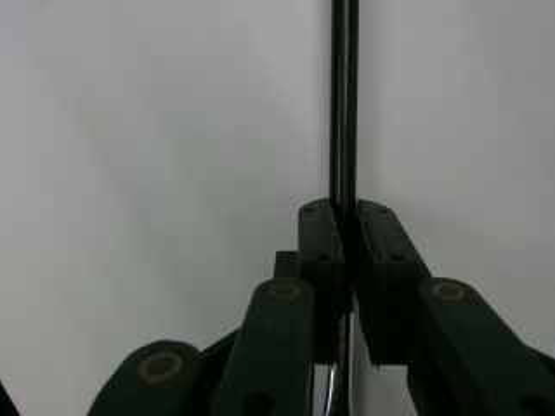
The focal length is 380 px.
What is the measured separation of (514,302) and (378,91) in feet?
0.249

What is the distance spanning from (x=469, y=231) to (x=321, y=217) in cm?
5.2

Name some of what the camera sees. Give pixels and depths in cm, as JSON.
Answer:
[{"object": "thin dark stick", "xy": [342, 104], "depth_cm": 9.3}]

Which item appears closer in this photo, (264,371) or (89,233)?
(264,371)

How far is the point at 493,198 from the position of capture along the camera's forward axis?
0.107m

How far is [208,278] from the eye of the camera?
119 mm

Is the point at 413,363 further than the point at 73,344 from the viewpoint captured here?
No

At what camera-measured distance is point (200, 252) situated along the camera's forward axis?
11.8 centimetres

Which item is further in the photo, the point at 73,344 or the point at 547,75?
the point at 73,344

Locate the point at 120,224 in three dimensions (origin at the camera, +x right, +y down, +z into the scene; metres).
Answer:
(-0.048, 0.005, 0.121)

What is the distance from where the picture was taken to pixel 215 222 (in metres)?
0.117

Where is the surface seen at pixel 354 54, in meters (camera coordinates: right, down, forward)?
(0.020, -0.039, 0.095)

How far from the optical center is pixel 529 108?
0.104 meters

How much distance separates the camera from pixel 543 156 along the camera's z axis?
0.104 meters

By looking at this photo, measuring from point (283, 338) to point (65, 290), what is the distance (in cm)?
9.5

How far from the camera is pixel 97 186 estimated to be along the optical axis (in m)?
0.121

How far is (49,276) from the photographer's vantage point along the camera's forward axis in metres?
0.125

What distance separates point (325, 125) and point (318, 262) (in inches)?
2.08
